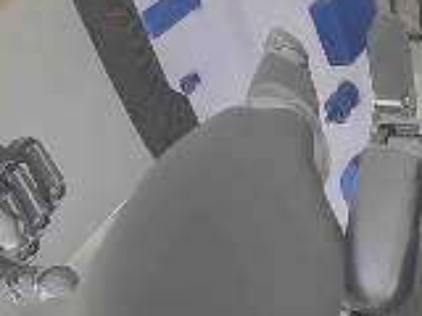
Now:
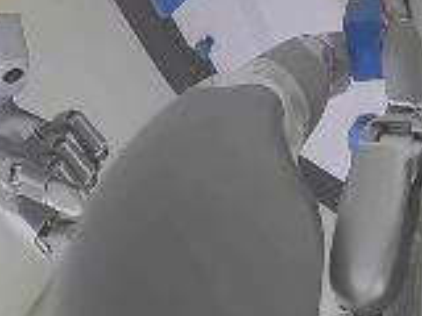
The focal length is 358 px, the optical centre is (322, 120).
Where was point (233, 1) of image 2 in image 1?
[226, 27]
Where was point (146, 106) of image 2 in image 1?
[117, 157]
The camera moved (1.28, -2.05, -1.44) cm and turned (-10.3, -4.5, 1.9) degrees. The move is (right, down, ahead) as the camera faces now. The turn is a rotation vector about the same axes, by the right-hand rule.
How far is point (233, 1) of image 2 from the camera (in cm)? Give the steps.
Same point in image 1: (226, 27)
Lens distortion: too large to triangulate
Depth by eye ≈ 22.3 cm
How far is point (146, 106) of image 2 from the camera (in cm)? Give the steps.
Same point in image 1: (117, 157)
Lens distortion: too large to triangulate
Depth by eye ≈ 149.0 cm
